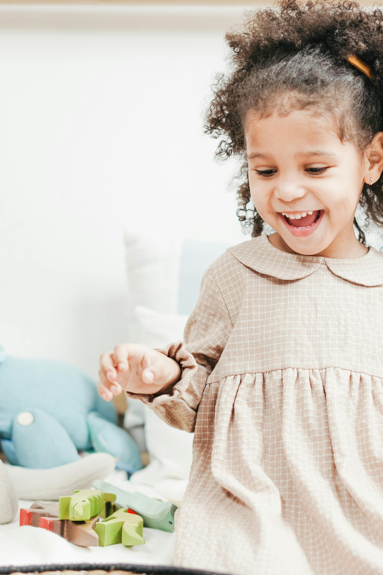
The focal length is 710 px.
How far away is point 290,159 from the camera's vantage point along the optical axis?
2.62 ft

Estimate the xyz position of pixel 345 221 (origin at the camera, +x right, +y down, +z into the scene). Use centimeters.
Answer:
(18, -8, 84)

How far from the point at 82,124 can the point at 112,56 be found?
15 cm

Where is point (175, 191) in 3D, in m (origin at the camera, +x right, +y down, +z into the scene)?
(-0.03, -0.20, 1.51)

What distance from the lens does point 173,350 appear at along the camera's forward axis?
84 centimetres

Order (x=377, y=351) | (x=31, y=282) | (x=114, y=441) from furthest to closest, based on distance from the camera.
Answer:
(x=31, y=282) > (x=114, y=441) > (x=377, y=351)

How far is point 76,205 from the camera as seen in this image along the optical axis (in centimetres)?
150

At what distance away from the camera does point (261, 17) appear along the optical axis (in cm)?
93

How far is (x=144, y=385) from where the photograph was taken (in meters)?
0.81

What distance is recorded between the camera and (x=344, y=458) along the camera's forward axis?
74 cm

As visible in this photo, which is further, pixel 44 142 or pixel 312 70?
pixel 44 142

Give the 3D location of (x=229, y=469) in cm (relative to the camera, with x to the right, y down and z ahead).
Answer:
(4, 20, 77)

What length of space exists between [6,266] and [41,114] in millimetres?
318

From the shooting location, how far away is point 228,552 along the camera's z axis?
0.66m

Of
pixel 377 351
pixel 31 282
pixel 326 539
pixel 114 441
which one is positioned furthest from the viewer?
pixel 31 282

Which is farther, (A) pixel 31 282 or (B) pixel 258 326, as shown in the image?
(A) pixel 31 282

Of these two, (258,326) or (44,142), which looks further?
(44,142)

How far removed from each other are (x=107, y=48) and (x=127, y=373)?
0.92 metres

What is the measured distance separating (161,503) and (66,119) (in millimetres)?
869

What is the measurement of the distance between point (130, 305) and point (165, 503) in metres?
0.48

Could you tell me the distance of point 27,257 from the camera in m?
1.49

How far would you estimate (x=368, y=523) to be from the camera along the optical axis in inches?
27.4

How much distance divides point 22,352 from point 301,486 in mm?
898
